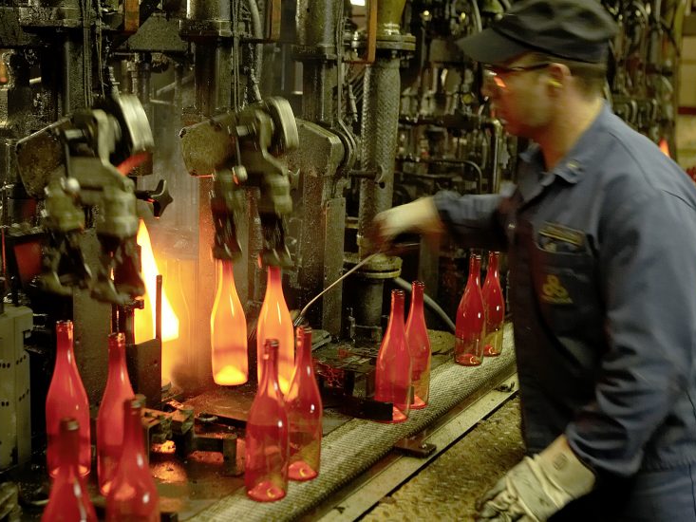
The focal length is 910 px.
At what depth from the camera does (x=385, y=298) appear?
4.77 m

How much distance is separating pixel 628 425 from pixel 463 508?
83 cm

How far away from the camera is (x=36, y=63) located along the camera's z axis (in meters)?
3.78

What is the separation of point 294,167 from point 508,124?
1.26m

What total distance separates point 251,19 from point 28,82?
1.39 metres

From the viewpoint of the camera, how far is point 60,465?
6.15 ft

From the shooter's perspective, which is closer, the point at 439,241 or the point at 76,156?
the point at 76,156

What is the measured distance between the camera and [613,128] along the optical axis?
2000 millimetres

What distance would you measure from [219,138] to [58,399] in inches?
32.1

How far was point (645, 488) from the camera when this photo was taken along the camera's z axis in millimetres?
1961

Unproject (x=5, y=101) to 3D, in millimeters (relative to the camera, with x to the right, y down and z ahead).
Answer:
(-1581, -739, 4114)

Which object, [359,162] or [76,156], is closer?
[76,156]

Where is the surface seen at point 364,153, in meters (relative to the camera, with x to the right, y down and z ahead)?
(0.07, -0.46, 3.90)

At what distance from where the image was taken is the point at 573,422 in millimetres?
1856

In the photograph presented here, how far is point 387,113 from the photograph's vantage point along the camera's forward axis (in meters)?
3.85

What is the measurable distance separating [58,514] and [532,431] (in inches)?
42.5

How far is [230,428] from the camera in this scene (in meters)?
2.70

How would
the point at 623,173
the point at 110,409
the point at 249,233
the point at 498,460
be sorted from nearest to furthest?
the point at 623,173
the point at 110,409
the point at 498,460
the point at 249,233

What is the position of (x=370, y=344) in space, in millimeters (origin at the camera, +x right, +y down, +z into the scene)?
(93, 346, 3743)

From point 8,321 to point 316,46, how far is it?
5.39 feet

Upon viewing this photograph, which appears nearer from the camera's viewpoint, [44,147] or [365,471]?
[44,147]

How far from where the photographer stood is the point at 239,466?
8.13ft

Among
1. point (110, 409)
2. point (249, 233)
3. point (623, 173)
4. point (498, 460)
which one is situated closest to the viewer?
point (623, 173)
